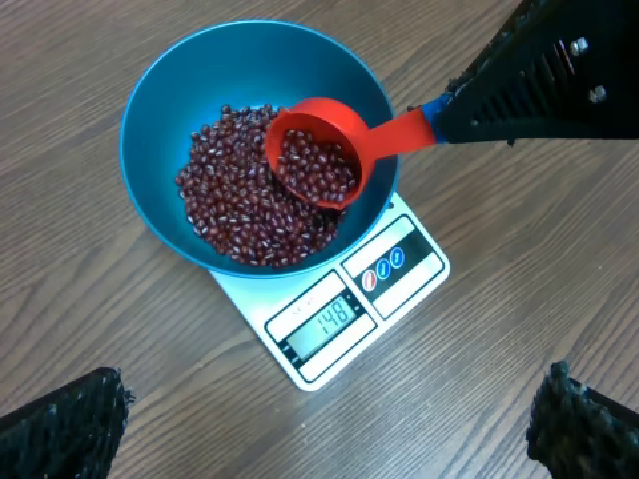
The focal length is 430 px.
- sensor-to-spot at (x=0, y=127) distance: 36 cm.
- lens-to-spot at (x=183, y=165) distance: 31 cm.
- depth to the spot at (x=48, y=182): 35 cm.
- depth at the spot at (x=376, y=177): 30 cm.
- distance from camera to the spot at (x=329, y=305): 32 cm.
